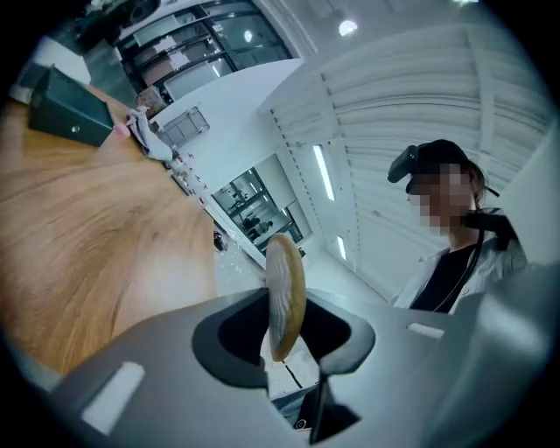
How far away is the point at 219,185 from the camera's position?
9.902 ft

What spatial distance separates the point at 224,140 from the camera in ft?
8.598

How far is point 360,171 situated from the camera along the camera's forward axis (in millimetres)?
1882

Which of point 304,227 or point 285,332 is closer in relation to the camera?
point 285,332

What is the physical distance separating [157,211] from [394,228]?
292.6 centimetres

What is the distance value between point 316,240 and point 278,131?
392.8cm

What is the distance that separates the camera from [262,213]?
160.69 inches

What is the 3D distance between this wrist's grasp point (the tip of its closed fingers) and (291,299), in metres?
0.035

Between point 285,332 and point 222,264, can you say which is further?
point 222,264

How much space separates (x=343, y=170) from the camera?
2.115m

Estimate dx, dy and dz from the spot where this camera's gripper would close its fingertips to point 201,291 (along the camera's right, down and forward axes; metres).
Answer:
(-0.240, 0.150, 0.222)

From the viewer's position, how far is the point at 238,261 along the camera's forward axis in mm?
3162

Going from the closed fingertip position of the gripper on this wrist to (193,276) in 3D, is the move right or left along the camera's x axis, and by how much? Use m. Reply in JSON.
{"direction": "left", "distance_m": 0.274}

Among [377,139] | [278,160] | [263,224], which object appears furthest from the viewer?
[263,224]

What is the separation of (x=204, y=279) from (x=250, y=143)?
3378mm

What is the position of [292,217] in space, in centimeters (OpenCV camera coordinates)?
(44.9, -21.9, 456.2)

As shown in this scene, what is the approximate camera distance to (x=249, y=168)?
125.74 inches

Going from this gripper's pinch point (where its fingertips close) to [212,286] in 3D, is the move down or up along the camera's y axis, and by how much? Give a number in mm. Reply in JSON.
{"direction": "down", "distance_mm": 162}

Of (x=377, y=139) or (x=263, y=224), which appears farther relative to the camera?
(x=263, y=224)

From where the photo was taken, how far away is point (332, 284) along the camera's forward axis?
416.0 centimetres

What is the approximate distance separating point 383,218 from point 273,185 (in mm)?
2899

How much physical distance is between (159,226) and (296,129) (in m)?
3.101

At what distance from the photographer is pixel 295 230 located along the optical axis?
491.1 cm

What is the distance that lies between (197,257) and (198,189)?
2864 mm

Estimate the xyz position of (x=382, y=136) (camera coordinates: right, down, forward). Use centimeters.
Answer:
(128.8, -109.9, 121.1)

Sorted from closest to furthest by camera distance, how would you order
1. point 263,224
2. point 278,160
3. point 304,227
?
point 278,160 < point 263,224 < point 304,227

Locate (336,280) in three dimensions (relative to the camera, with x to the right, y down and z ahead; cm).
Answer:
(198.8, 199.9, 420.6)
